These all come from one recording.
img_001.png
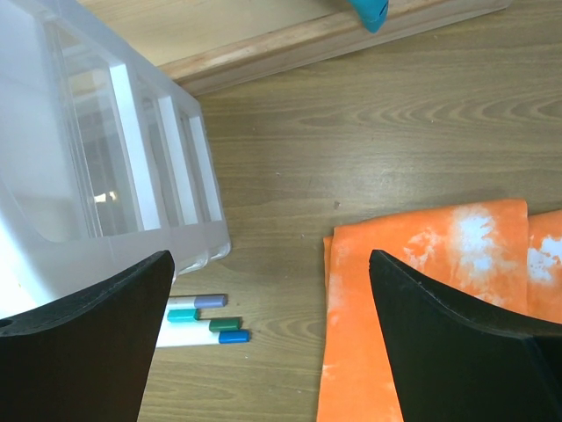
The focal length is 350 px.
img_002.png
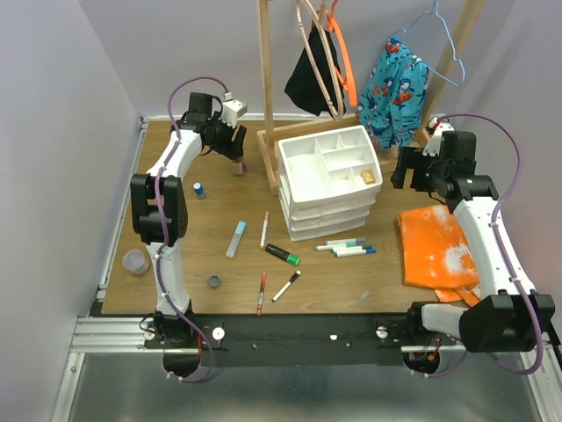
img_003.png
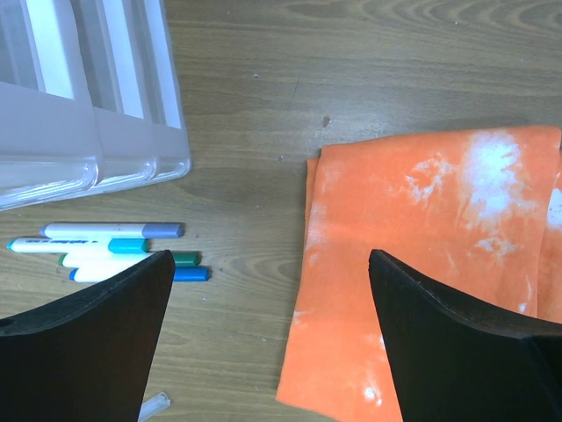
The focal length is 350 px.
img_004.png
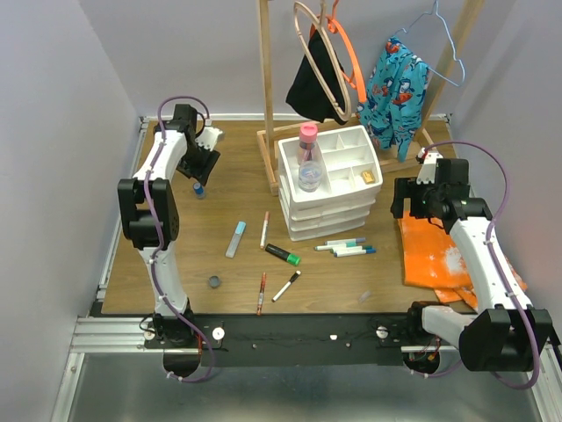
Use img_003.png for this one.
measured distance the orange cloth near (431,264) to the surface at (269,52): 8.2 in.
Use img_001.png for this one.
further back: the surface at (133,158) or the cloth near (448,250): The cloth near (448,250).
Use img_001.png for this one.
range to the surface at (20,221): 4.8 in.
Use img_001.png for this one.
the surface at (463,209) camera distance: 11.8 in.
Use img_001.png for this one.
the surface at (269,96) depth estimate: 13.9 in.
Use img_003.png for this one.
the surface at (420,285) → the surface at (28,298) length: 14.0 in.
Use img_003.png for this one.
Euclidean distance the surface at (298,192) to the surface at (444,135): 4.7 in.
